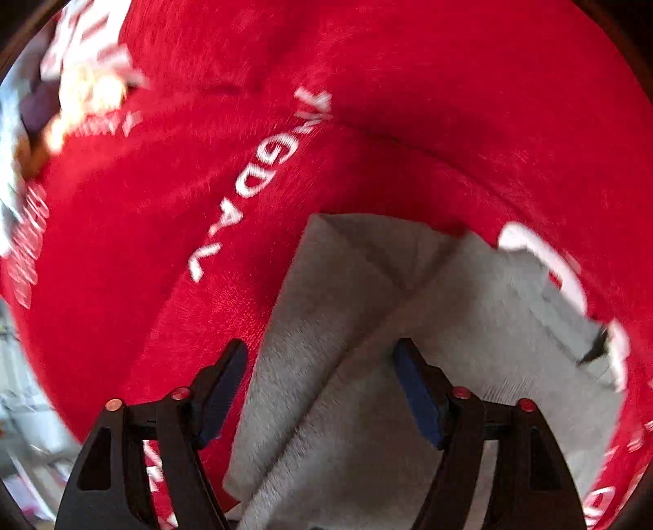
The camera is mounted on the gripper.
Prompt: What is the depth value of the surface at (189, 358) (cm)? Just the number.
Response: 14.2

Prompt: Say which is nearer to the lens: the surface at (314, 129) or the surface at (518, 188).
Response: surface at (518, 188)

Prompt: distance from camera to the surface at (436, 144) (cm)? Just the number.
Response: 12.6

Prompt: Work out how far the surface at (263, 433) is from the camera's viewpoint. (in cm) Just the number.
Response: 9.6

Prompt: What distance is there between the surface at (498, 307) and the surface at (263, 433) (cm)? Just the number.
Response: 13.9

